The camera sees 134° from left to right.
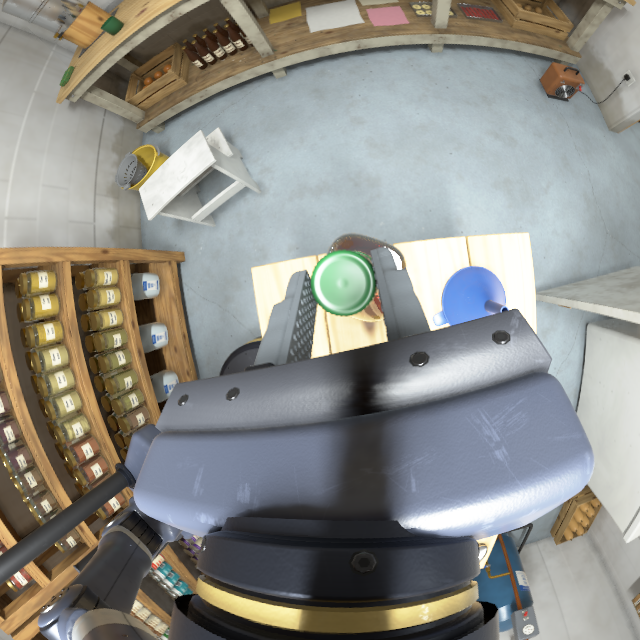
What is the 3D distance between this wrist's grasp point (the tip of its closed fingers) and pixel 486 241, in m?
0.357

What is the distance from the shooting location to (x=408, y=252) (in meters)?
0.412

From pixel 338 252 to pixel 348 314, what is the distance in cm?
3.3

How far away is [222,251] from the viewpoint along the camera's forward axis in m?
1.447

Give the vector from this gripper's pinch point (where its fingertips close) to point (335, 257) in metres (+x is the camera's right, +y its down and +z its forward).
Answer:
(-0.005, -0.007, -0.012)

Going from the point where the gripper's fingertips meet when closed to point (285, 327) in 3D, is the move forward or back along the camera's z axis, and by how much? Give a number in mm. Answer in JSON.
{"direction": "back", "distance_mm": 41}

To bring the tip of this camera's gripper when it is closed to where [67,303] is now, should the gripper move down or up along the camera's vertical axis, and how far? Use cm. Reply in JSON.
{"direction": "up", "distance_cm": 3.9}

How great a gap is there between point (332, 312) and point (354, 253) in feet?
0.109

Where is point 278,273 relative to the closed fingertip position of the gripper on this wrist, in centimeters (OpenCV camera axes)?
(-8.5, -5.5, 31.4)

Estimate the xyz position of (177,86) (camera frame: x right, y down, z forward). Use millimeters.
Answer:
(-884, -1448, 1098)

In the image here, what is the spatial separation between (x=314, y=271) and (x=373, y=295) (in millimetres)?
34

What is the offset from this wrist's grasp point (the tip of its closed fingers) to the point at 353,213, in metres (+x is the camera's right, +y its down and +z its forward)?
(0.149, -0.490, 1.103)

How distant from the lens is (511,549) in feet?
3.476

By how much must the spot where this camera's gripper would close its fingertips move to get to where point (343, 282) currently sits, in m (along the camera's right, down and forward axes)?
(-0.001, 0.006, -0.011)

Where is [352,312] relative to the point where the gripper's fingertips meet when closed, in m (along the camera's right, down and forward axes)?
(0.004, 0.022, -0.010)

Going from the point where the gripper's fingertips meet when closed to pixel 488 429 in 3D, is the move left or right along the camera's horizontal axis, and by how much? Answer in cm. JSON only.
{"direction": "right", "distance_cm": 1.7}

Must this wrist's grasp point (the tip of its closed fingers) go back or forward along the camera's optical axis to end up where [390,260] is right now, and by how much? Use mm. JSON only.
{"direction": "back", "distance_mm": 27}

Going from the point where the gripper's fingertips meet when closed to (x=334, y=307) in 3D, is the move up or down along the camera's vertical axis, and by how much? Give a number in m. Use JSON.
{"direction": "down", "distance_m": 0.019}

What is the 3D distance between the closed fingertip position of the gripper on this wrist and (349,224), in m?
1.206

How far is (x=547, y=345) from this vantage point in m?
1.111
